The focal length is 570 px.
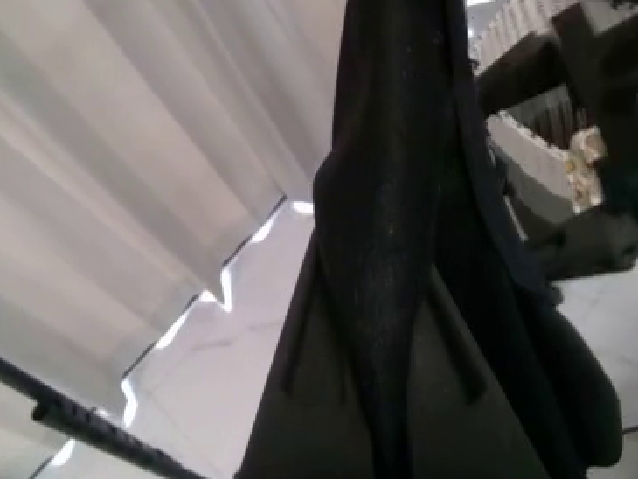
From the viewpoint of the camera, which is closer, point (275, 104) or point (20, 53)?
point (20, 53)

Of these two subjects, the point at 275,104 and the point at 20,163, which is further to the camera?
the point at 275,104

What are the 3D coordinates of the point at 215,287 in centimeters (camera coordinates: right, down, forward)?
(-29.8, 13.9, 163.9)

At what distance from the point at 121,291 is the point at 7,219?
365 millimetres

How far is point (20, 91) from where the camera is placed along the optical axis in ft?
3.680

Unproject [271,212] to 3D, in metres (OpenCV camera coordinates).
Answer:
(-0.145, -0.083, 1.739)

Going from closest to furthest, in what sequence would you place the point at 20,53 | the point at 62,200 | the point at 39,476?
the point at 20,53 < the point at 62,200 < the point at 39,476

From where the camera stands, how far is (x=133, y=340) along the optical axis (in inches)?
62.07

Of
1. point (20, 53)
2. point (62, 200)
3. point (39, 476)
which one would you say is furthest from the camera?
point (39, 476)

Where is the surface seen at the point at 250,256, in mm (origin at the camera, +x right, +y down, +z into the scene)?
(-202, 49, 1680)

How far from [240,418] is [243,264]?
0.466m

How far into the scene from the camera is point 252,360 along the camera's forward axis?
57.62 inches

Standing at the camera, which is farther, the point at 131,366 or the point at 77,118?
the point at 131,366

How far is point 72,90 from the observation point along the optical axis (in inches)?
47.18

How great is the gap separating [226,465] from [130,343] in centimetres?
46.8

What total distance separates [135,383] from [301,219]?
2.154ft

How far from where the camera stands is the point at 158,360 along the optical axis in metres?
1.577

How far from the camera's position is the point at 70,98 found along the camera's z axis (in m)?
1.205

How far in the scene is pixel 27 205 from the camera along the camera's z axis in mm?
1230

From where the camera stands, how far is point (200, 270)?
160.1cm

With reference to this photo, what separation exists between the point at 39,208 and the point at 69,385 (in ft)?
1.573

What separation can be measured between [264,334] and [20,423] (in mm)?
648

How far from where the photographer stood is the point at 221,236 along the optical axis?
5.441 ft
